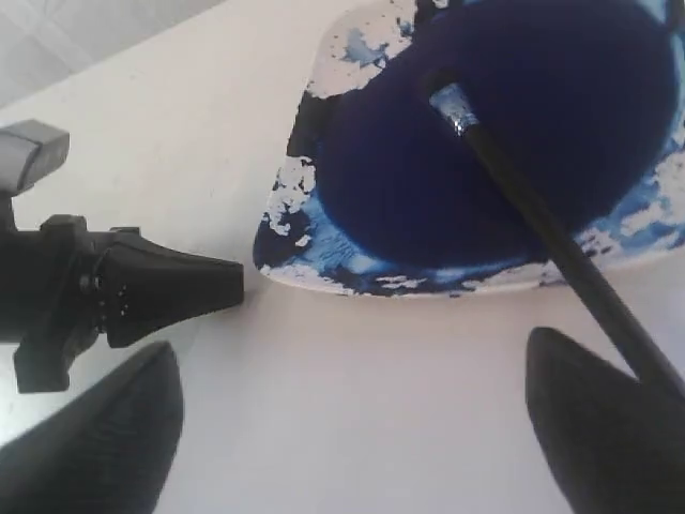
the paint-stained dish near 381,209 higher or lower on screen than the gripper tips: higher
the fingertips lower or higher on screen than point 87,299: lower
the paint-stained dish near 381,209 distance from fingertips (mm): 184
